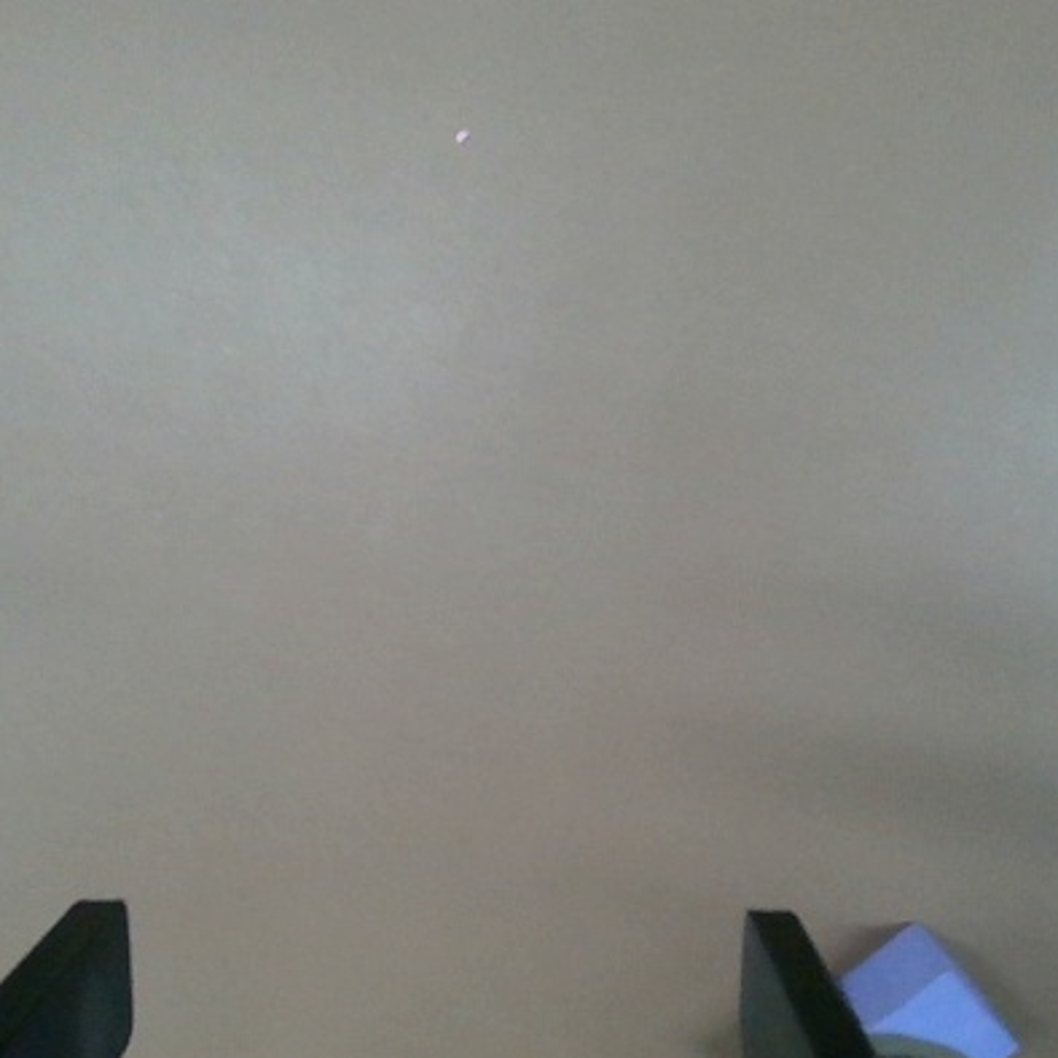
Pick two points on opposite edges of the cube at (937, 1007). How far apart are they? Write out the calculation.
True span: about 4.8 cm
Endpoints: (901, 1036), (971, 981)
Apparent span = sqrt((971 - 901)^2 + (1036 - 981)^2) = 89 px
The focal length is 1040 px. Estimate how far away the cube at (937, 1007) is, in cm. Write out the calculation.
Depth = focal length * true span / apparent span = 1040 * 4.8 / 89 = 56.1 cm
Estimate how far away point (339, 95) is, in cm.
58.6
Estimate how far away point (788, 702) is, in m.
0.60
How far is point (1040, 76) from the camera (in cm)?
54.8
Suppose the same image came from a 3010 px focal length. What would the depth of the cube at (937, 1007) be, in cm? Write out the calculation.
Depth = focal length * true span / apparent span = 3010 * 4.8 / 89 = 162.3 cm
